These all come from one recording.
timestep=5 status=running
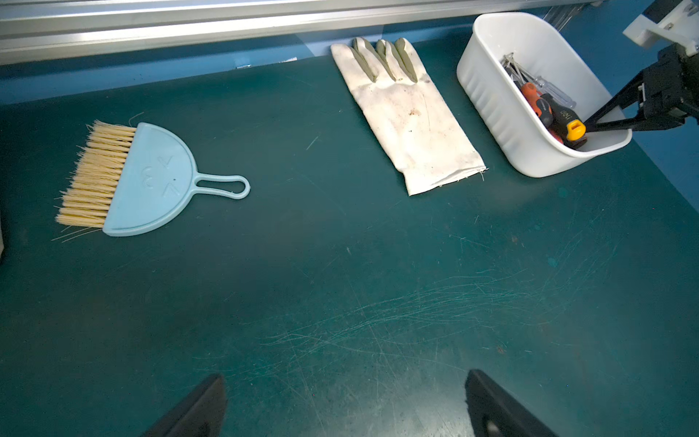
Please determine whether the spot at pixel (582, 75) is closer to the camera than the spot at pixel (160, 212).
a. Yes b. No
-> b.
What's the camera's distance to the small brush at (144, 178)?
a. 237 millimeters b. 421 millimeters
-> a.
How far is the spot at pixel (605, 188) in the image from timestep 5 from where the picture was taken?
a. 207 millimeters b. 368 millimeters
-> b.
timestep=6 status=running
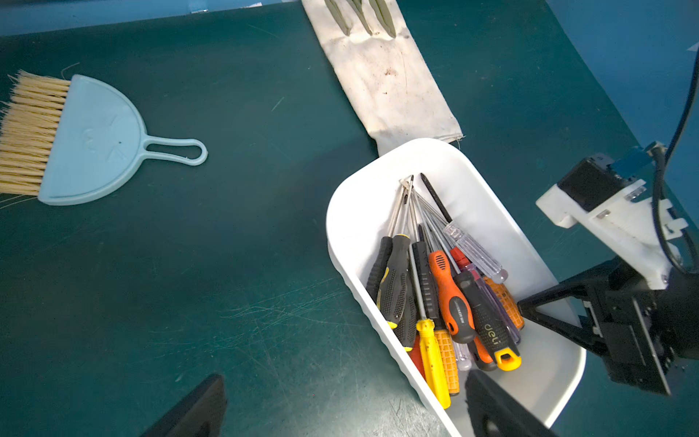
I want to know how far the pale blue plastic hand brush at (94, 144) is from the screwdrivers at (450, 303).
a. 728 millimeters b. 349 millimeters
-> b.
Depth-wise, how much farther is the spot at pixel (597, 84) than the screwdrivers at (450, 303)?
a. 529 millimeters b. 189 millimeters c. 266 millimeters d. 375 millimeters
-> b.
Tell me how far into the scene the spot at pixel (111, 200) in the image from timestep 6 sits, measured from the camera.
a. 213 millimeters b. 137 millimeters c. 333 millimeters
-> a.
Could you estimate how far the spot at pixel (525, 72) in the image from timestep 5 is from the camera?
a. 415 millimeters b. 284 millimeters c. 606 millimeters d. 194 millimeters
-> a.
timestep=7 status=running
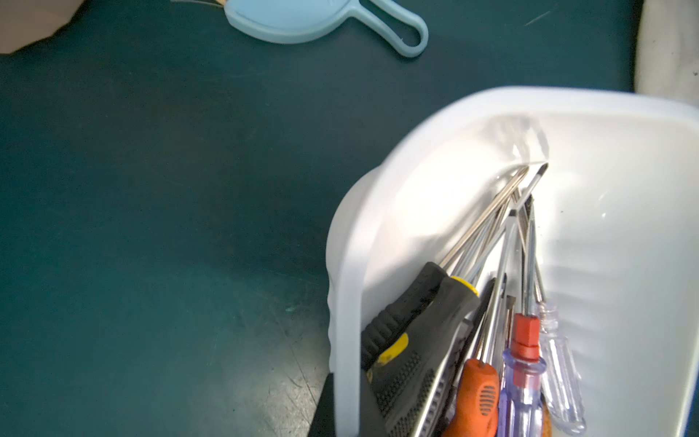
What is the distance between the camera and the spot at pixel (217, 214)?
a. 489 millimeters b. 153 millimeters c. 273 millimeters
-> b.
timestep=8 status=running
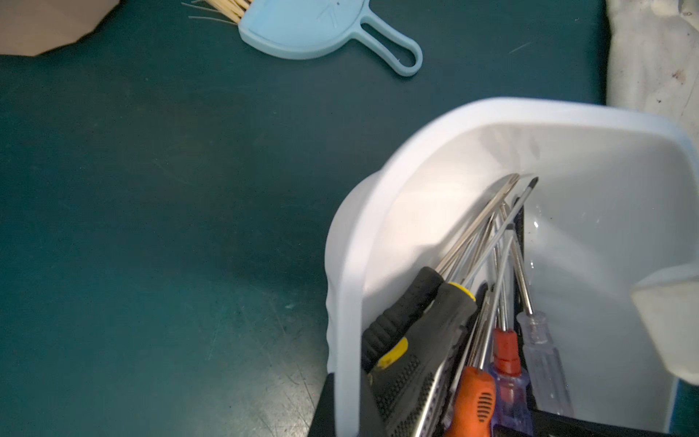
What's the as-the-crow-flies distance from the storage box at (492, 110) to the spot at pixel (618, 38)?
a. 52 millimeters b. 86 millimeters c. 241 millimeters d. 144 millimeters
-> c.
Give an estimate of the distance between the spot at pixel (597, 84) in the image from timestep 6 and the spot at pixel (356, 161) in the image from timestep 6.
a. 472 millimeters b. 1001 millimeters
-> a.
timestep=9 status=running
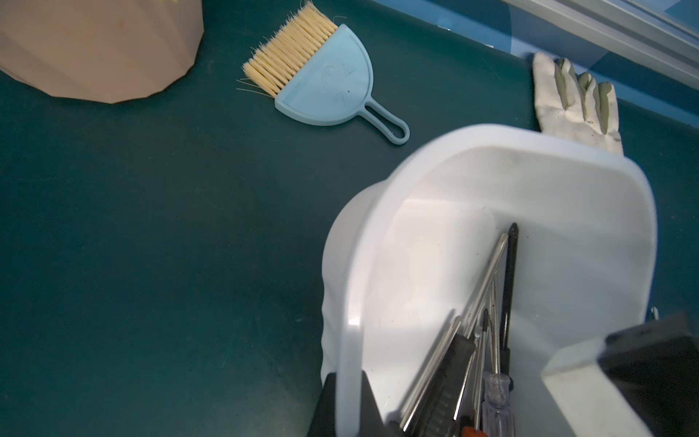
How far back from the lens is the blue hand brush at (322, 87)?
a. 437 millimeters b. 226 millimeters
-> b.
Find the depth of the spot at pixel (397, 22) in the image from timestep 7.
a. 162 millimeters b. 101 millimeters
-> a.
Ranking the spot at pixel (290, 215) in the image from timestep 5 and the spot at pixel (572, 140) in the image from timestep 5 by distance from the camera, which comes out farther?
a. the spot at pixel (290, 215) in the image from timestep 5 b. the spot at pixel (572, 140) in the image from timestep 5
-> b.
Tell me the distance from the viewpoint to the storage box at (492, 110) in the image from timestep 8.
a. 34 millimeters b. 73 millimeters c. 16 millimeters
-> b.
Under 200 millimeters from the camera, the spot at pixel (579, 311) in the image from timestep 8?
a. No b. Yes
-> b.
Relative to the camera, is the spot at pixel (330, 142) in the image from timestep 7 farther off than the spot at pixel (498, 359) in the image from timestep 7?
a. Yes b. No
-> a.
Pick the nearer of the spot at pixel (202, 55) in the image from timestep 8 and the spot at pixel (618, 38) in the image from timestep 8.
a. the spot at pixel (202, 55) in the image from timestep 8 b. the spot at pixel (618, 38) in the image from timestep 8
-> a.
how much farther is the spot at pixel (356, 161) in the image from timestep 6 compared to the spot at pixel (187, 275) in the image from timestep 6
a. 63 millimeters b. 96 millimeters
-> a.
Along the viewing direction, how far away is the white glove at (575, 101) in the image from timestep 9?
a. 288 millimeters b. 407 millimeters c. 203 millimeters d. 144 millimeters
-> a.
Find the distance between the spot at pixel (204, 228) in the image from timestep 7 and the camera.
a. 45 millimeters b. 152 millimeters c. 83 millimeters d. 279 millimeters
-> b.
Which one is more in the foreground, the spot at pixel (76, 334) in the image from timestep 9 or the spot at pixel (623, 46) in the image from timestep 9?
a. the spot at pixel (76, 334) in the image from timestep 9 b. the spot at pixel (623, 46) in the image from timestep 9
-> a.
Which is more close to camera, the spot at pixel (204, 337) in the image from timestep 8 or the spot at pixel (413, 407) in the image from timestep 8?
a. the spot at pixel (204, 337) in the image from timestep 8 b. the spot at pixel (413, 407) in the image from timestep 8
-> b.
